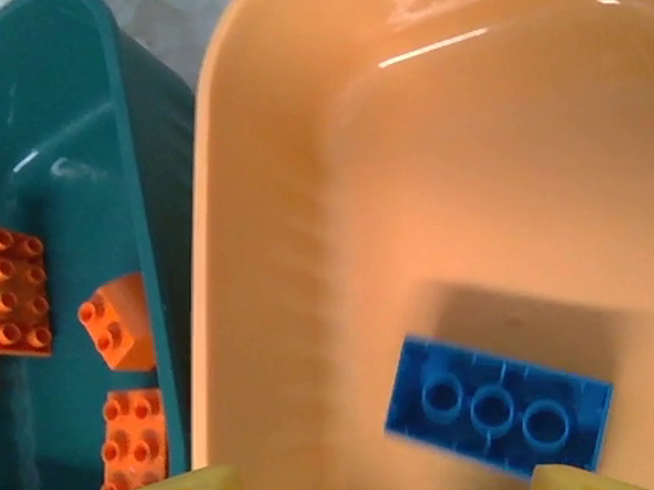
| the small blue brick located at x=515, y=415 measured width | 2.9 cm |
| more remote of the small blue brick located at x=515, y=415 and the orange brick located at x=3, y=299 | the orange brick |
| the small blue brick located at x=515, y=415 span | 6.0 cm |
